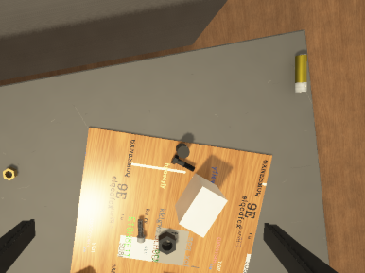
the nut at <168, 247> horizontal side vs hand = right
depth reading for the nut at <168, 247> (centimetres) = 37.5
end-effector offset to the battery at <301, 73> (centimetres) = 20.5 right; 8.1 up; 25.3 forward
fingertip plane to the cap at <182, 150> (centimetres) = 23.9
